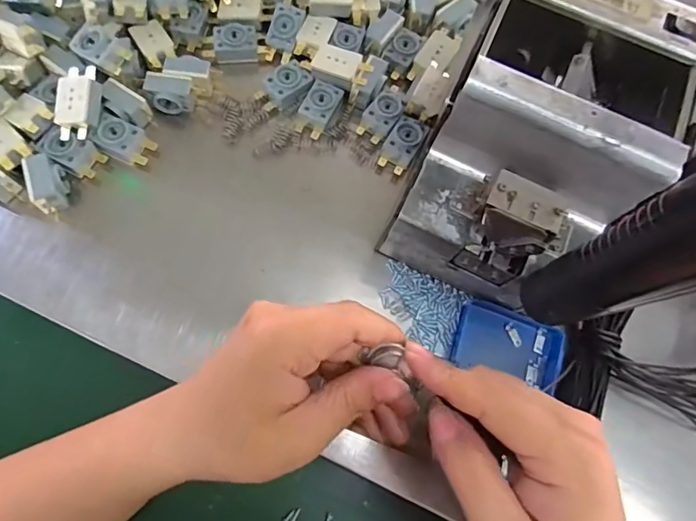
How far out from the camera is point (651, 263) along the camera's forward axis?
7.63 inches

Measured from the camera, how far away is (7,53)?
365 mm

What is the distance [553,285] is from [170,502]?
28.4 centimetres

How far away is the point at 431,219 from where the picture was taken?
0.992ft

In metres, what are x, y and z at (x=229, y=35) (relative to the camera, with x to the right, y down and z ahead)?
(-0.103, -0.195, 0.399)

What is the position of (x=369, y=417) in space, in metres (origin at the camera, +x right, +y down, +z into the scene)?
(0.011, 0.082, 0.260)

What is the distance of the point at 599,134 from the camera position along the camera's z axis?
256 millimetres

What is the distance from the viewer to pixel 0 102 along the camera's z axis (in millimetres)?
345

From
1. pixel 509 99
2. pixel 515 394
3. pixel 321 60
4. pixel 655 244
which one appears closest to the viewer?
pixel 655 244

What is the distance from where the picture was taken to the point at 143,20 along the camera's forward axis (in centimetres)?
38.7

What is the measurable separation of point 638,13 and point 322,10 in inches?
9.55

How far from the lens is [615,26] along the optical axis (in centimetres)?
28.1

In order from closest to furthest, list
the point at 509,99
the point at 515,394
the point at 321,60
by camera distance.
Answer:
the point at 515,394, the point at 509,99, the point at 321,60

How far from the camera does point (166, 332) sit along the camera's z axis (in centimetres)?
34.5

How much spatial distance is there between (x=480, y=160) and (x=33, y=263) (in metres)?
0.325

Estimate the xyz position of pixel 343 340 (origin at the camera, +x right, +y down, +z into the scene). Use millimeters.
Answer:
(-2, 36, 226)

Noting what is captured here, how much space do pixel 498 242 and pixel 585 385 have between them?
0.415 ft

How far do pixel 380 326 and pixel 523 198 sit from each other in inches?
4.82

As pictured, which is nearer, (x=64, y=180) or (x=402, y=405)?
(x=402, y=405)

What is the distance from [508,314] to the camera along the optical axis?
37.2cm

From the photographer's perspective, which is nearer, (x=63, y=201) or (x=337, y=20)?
(x=63, y=201)
